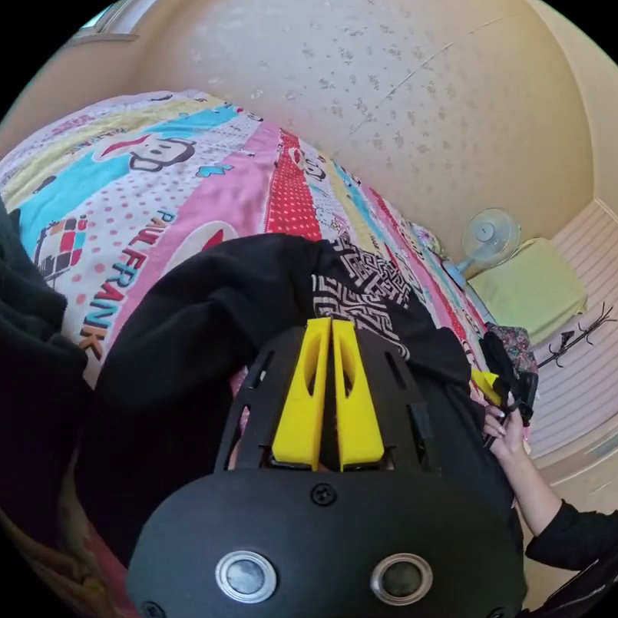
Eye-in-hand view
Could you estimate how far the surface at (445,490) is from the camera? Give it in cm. 3.7 cm
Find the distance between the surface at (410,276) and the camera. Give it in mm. 611 mm
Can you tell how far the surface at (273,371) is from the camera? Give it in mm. 88 mm
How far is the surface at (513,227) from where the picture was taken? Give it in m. 0.983 m
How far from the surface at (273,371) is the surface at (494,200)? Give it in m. 2.256 m
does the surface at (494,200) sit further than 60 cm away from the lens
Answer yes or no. yes
